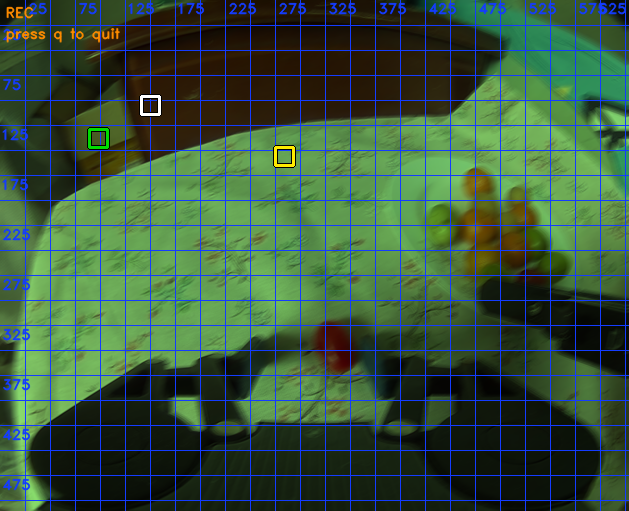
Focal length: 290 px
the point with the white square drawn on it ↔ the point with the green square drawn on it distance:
18.1 centimetres
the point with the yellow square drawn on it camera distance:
27.7 centimetres
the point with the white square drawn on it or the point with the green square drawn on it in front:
the point with the white square drawn on it
